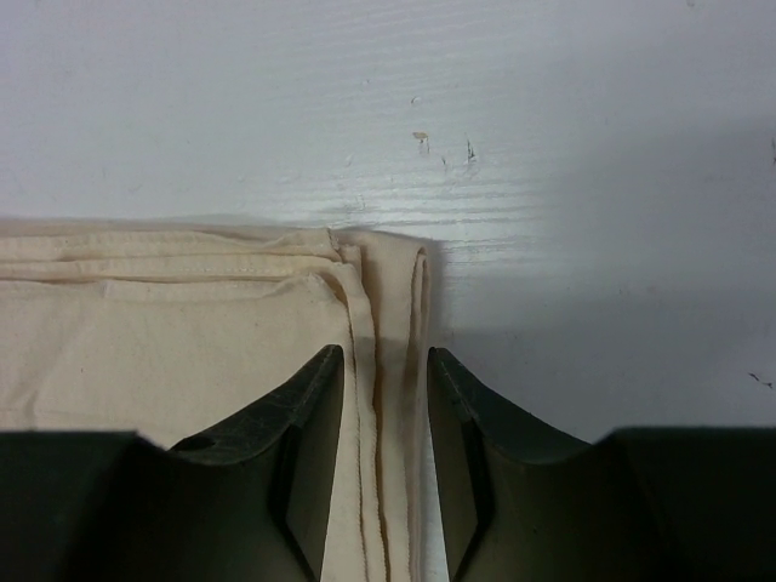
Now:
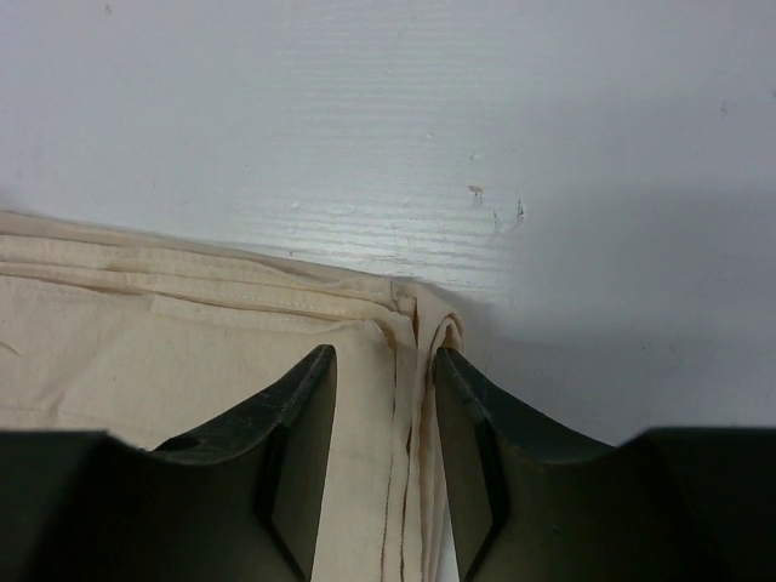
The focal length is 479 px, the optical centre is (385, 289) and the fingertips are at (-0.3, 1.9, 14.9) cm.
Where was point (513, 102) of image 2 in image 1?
[451, 33]
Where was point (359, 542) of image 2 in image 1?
[337, 510]
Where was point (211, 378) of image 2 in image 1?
[172, 359]
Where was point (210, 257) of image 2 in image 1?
[155, 233]
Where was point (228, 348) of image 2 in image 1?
[185, 325]
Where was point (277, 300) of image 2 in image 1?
[224, 268]
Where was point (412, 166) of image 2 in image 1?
[353, 120]
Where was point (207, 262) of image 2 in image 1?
[153, 239]
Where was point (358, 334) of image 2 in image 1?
[307, 292]
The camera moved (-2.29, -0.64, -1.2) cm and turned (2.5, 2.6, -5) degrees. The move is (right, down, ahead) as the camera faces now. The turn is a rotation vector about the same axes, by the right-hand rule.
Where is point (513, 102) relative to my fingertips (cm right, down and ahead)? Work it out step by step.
Match in image 1: (451, 33)
Lens distortion: small
Without the rotation = (451, 33) rotated by (-2.5, -2.6, 5) degrees = (448, 66)
Parallax in x = 448 − 513 = -65 px
Pixels from centre = 448 − 385 = 63 px
Depth = (focal length × move right − pixels from centre × move ahead) / parallax = (479 × (-2.29) − 63 × (-1.2)) / (-65) = (-1096.91 − (-75.6)) / (-65) = -1021.31 / (-65) = 15.7 cm
Right of the camera = (x − centre x) × depth / focal length = (513 − 385) × 15.7 / 479 = 4.2 cm
Down from the camera = (y − centre y) × depth / focal length = (102 − 289) × 15.7 / 479 = -6.1 cm
From the fingertips = (right, down, depth) − fingertips = (4.2, -6.1, 15.7) − (-0.3, 1.9, 14.9) = (4.5, -8.0, 0.8) cm
If I closed now, would that point be between the fingertips? no
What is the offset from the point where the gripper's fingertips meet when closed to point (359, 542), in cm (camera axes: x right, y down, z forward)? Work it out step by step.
Match in image 1: (337, 510)
Lens distortion: small
Without the rotation = (337, 510) rotated by (-2.5, -2.6, 5) degrees = (293, 531)
Parallax in x = 293 − 359 = -66 px
Pixels from centre = 293 − 385 = -92 px
Depth = (focal length × move right − pixels from centre × move ahead) / parallax = (479 × (-2.29) − (-92) × (-1.2)) / (-66) = (-1096.91 − 110.4) / (-66) = -1207.31 / (-66) = 18.3 cm
Right of the camera = (x − centre x) × depth / focal length = (359 − 385) × 18.3 / 479 = -1.0 cm
Down from the camera = (y − centre y) × depth / focal length = (542 − 289) × 18.3 / 479 = 9.7 cm
From the fingertips = (right, down, depth) − fingertips = (-1.0, 9.7, 18.3) − (-0.3, 1.9, 14.9) = (-0.7, 7.8, 3.4) cm
If I closed now, would that point be between the fingertips? no
